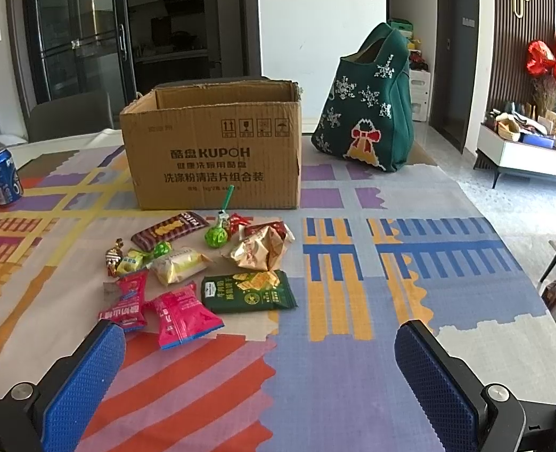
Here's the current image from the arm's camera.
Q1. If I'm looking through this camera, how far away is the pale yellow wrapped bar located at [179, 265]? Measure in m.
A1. 0.316 m

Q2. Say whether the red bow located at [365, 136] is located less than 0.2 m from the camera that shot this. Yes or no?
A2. No

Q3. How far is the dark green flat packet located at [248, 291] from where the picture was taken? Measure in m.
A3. 0.304 m

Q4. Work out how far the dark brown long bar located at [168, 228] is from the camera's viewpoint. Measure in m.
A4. 0.397 m

